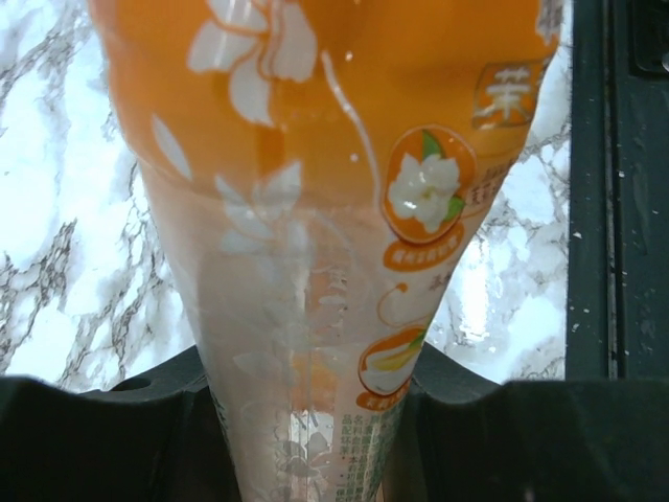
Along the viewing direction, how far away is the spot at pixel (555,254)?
about 29.7 centimeters
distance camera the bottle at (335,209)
about 4.6 centimeters
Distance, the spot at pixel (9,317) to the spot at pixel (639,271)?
about 46.2 centimeters
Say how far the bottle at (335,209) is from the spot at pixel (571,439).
about 3.0 centimeters
